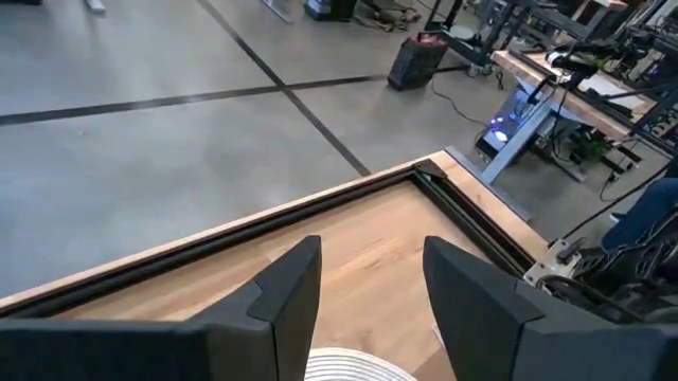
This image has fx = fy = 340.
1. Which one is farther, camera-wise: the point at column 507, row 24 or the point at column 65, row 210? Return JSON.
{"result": "point at column 507, row 24"}
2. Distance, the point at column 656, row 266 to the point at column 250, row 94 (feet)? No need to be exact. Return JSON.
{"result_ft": 7}
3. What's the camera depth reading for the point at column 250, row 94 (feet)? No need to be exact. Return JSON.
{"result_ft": 7}
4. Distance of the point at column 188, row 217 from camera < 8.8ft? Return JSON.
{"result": true}
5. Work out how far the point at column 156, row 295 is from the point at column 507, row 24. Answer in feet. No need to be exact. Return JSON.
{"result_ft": 15}
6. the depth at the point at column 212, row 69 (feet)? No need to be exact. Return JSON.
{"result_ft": 8}
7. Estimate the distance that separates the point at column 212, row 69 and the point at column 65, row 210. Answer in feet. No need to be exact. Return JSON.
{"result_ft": 5}
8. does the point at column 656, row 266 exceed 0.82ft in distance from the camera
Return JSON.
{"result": true}
